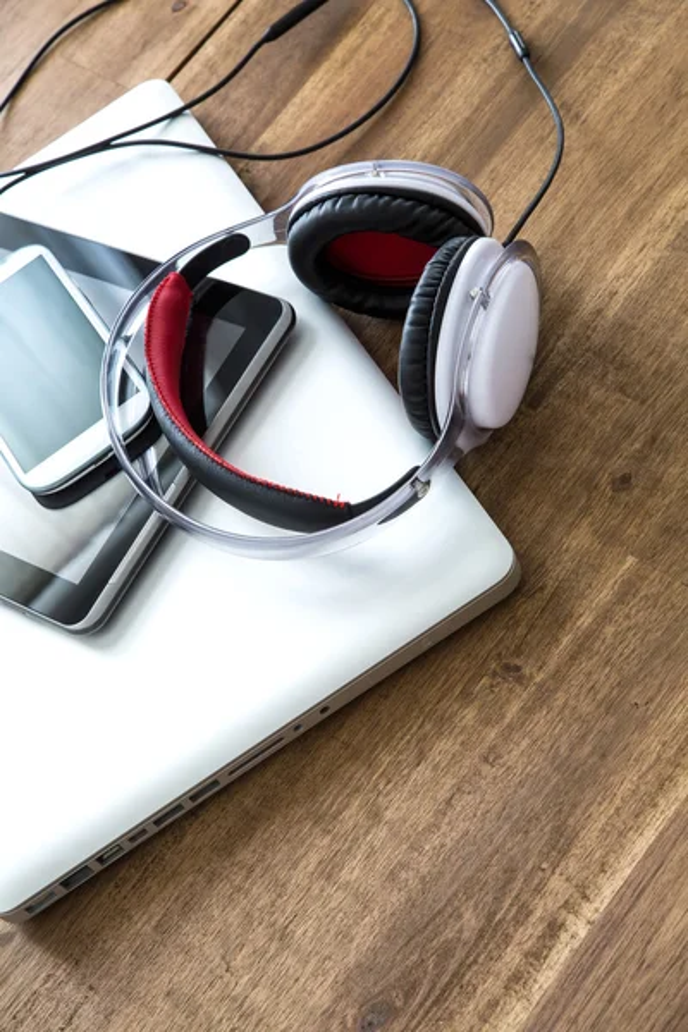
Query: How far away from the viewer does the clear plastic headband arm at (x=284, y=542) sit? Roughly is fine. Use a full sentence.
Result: Along the camera's viewing axis, the clear plastic headband arm at (x=284, y=542) is 27 inches out.
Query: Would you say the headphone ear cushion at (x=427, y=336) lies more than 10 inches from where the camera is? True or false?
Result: True.
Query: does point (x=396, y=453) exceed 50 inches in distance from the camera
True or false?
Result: False.
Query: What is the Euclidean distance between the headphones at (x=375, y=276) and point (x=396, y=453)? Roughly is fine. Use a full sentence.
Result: The real-world distance between the headphones at (x=375, y=276) and point (x=396, y=453) is approximately 3 inches.
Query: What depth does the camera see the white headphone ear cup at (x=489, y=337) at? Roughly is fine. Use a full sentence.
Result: The camera is separated from the white headphone ear cup at (x=489, y=337) by 27 inches.
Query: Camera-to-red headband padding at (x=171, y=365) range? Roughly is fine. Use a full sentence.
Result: In this image, the depth of the red headband padding at (x=171, y=365) is roughly 29 inches.
